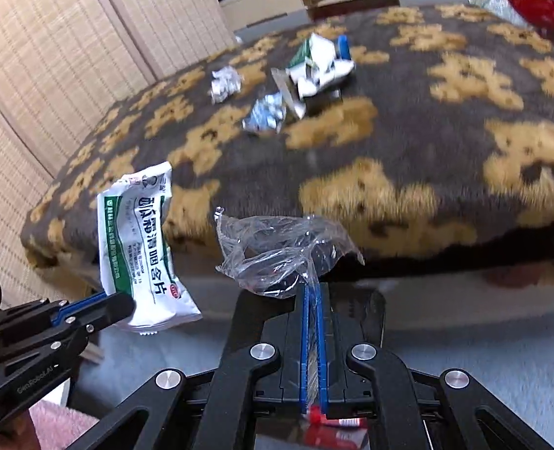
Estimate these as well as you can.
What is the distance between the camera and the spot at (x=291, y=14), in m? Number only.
1.360
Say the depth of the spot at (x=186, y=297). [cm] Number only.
19.1
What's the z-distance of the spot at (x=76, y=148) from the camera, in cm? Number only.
82.7
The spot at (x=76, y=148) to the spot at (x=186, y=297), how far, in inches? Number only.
37.0
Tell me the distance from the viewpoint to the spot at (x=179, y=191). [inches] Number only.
12.2
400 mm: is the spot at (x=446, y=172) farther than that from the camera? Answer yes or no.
No
